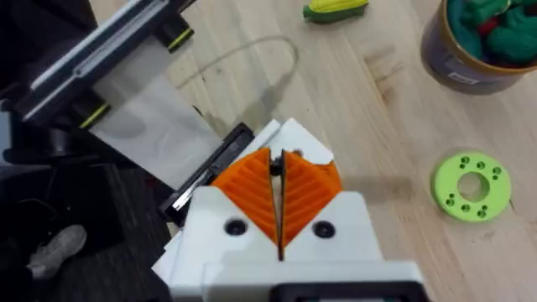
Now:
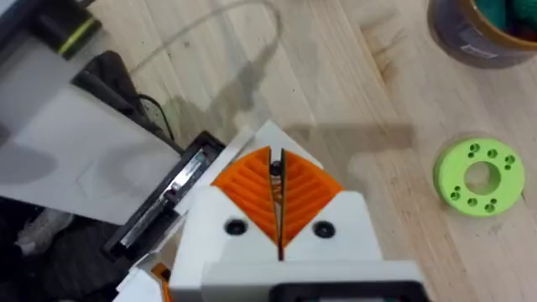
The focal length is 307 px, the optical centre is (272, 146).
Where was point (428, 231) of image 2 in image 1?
[427, 236]
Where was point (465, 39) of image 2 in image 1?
[450, 67]
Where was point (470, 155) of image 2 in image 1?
[461, 166]
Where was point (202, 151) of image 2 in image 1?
[240, 137]
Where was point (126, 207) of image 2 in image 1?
[180, 175]
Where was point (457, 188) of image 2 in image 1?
[452, 195]
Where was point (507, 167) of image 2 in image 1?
[494, 177]
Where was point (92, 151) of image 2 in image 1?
[166, 126]
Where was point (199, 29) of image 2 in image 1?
[230, 59]
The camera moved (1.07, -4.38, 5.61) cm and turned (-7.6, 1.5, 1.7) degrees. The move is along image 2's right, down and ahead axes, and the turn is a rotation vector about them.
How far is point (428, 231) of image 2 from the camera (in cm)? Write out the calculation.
In image 1: (427, 236)
Lens distortion: small
Without the rotation = (427, 236) rotated by (7.6, -1.5, -1.7) degrees = (415, 188)
Parallax in y = 188 - 231 = -43 px
Pixels from centre = 188 - 146 = 42 px
Depth = (focal length * move down - pixels from centre * move ahead) / parallax = (307 * (-4.38) - 42 * 5.61) / (-43) = (-1344.66 - 235.62) / (-43) = -1580.28 / (-43) = 36.8 cm
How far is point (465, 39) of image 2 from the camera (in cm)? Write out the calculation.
In image 1: (450, 67)
Lens distortion: small
Without the rotation = (450, 67) rotated by (7.6, -1.5, -1.7) degrees = (444, 18)
Parallax in x = 444 - 465 = -21 px
Pixels from centre = 444 - 272 = 172 px
Depth = (focal length * move right - pixels from centre * move ahead) / parallax = (307 * 1.07 - 172 * 5.61) / (-21) = (328.49 - 964.92) / (-21) = -636.43 / (-21) = 30.3 cm
